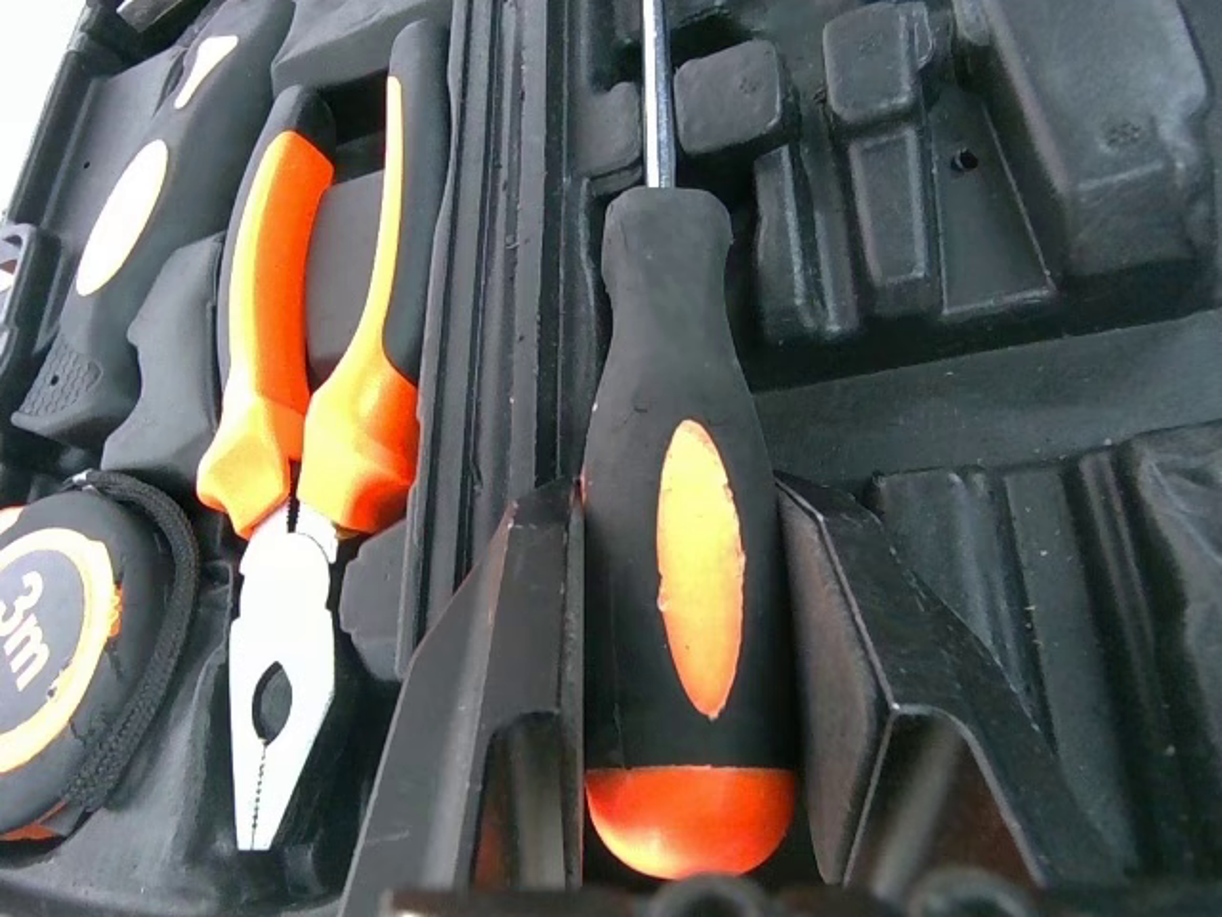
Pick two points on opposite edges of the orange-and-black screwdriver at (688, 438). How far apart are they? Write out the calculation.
Actual size ≈ 2.0 cm
Endpoints: (588, 440), (762, 438)
Size in pixels = √((762 − 588)² + (440 − 438)²) = 174 px
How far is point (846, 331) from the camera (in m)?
0.10
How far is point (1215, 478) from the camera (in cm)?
7.7
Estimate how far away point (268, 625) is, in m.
0.12
